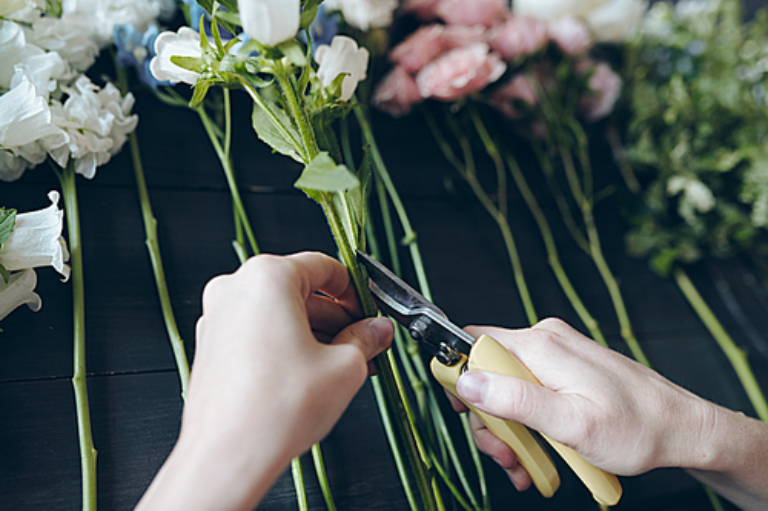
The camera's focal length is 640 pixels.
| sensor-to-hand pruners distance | 29.6 centimetres |
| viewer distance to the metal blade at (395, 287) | 31.2 centimetres |
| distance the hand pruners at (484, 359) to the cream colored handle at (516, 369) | 1.6 centimetres |
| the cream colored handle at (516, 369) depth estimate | 29.8 centimetres |
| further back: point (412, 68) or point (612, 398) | Point (412, 68) |
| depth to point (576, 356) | 30.9 centimetres |
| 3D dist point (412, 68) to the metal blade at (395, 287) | 21.9 centimetres |
